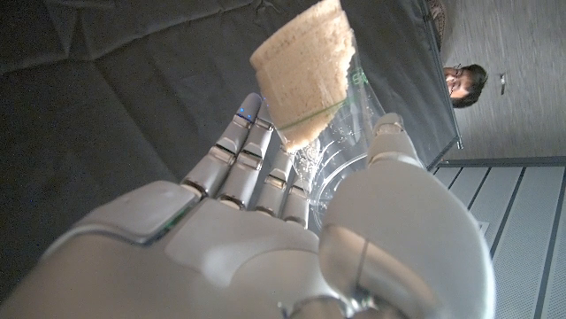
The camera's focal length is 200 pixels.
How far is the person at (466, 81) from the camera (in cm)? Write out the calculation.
Real size ≈ 21.7 cm
Endpoints: (464, 66), (470, 106)
Size in the image = √((470 - 464)² + (106 - 66)²) = 40 px
Depth = focal length × real size / size in the image = 200 × 21.7 / 40 = 108.5 cm
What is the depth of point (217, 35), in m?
0.478
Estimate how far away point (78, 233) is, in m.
0.053
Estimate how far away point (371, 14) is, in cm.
74.3
